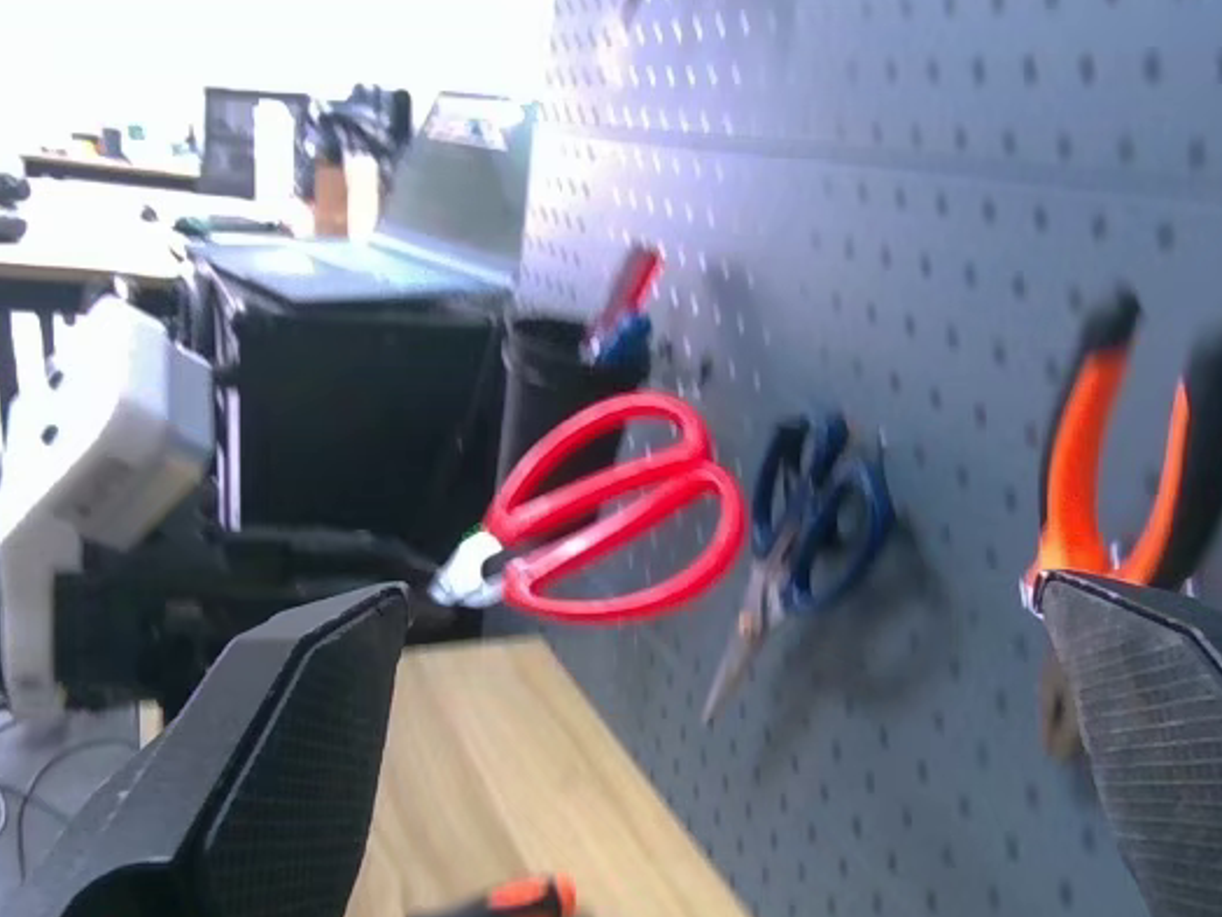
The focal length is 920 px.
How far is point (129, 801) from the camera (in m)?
0.064
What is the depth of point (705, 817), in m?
0.518
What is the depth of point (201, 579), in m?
0.241
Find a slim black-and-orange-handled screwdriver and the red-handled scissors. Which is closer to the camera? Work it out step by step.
Slim black-and-orange-handled screwdriver: at (535, 906), depth ≈ 44.9 cm
Red-handled scissors: at (675, 474), depth ≈ 29.0 cm
Comparison: 29.0 < 44.9
Answer: red-handled scissors
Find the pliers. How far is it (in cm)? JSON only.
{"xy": [1062, 544], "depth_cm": 25.8}
